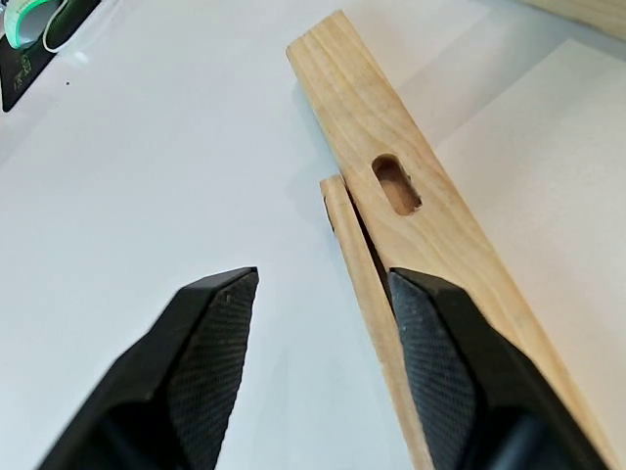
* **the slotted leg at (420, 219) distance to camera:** 11 cm.
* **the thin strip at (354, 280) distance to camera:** 11 cm.
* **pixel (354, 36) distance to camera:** 15 cm.
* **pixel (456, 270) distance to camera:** 10 cm.
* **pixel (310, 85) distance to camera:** 15 cm.
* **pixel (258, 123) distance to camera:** 19 cm.
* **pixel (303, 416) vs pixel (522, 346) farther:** Pixel (303, 416).
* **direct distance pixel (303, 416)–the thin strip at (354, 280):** 6 cm.
